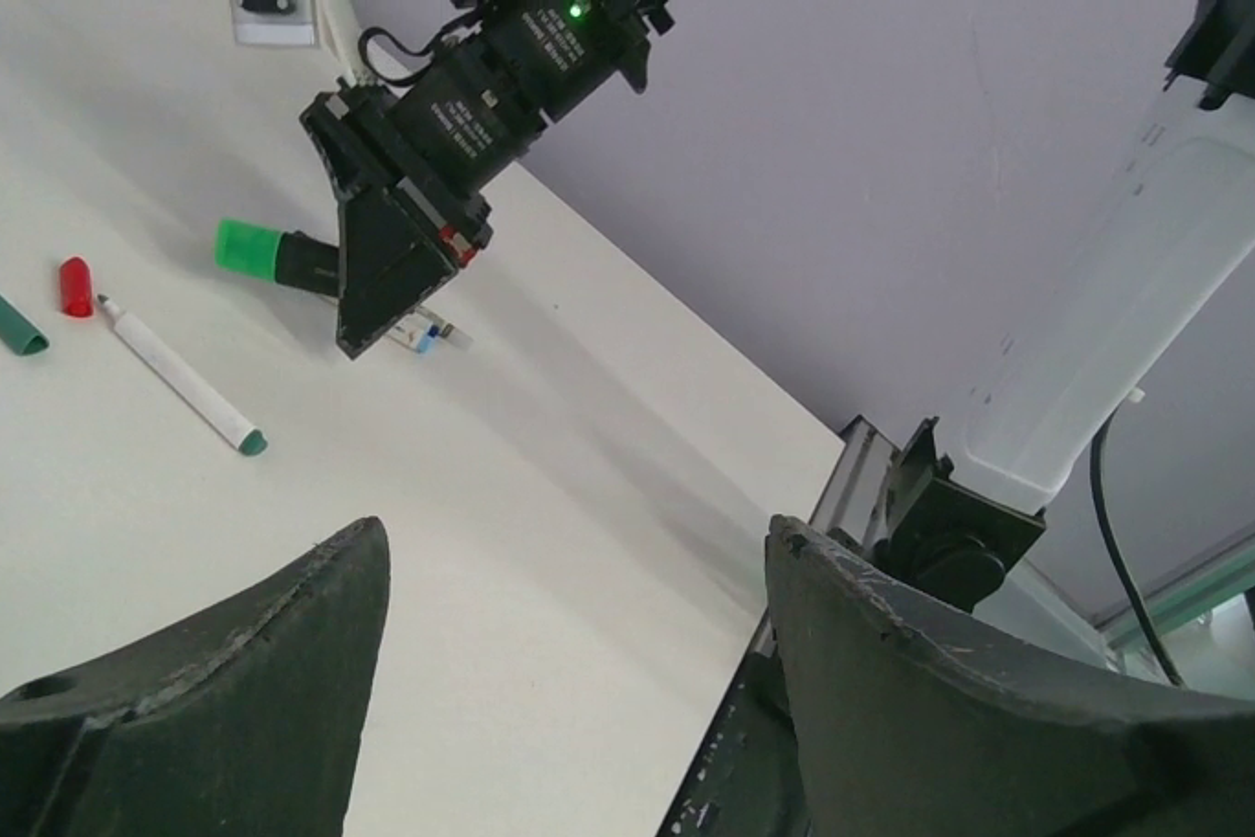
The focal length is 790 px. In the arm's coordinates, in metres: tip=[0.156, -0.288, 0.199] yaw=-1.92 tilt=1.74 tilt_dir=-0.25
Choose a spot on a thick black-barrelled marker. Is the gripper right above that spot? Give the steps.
Thick black-barrelled marker: pixel (259, 252)
Spot straight below the gripper: below the image
Error right in the image ≈ -0.108 m
Error up in the image ≈ 0.282 m
Image right, in the arm's axes = (cos(yaw), sin(yaw)) = (cos(-1.92), sin(-1.92)) = (-0.342, -0.940)
Image up, in the arm's axes = (-sin(yaw), cos(yaw)) = (0.940, -0.342)
Move = error right × image right + error up × image up = -0.108 × (-0.342, -0.940) + 0.282 × (0.940, -0.342) = (0.302, 0.005) m
Goal = tip + move = (0.156, -0.288) + (0.302, 0.005) = (0.458, -0.283) m
Length of the move = √(0.302² + 0.005²) = 0.302 m
Lined up (within 0.02 m)? 0.302 ≥ 0.02, so no
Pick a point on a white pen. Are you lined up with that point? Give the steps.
White pen: pixel (239, 432)
Spot straight below the gripper: below the image
Error right in the image ≈ -0.076 m
Error up in the image ≈ 0.178 m
Image right, in the arm's axes = (cos(yaw), sin(yaw)) = (cos(-1.92), sin(-1.92)) = (-0.342, -0.940)
Image up, in the arm's axes = (-sin(yaw), cos(yaw)) = (0.940, -0.342)
Move = error right × image right + error up × image up = -0.076 × (-0.342, -0.940) + 0.178 × (0.940, -0.342) = (0.193, 0.011) m
Goal = tip + move = (0.156, -0.288) + (0.193, 0.011) = (0.349, -0.277) m
Length of the move = √(0.193² + 0.011²) = 0.193 m
Lined up (within 0.02 m)? 0.193 ≥ 0.02, so no
